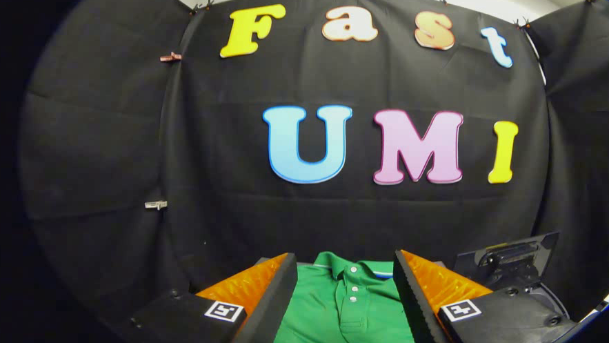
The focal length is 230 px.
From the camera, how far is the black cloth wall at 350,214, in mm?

833

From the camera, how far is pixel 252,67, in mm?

809

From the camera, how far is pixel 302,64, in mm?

786

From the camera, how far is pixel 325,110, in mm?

800

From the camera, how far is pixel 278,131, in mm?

828

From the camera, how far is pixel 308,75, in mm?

789

